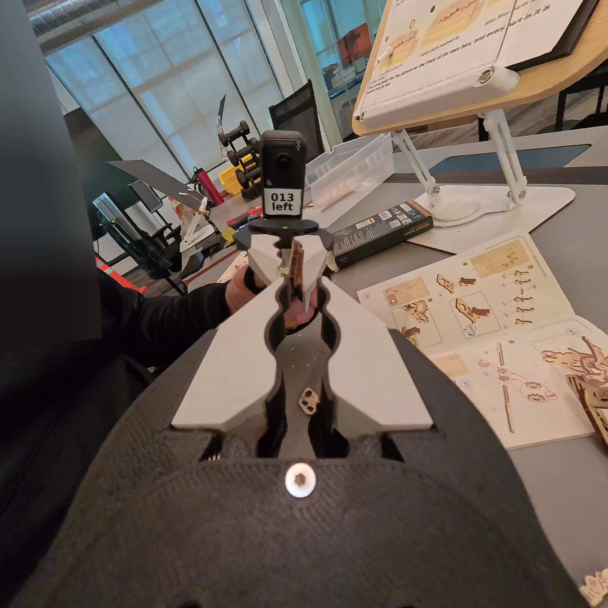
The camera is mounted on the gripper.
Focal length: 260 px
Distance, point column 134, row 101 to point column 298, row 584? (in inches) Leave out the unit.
219.3
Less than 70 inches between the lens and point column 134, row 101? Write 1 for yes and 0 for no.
0
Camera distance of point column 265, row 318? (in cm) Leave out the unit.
10.0
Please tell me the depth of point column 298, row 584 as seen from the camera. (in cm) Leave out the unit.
3.8
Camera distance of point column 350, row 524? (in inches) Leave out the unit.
1.7
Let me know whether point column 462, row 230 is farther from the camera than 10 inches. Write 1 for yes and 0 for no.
1
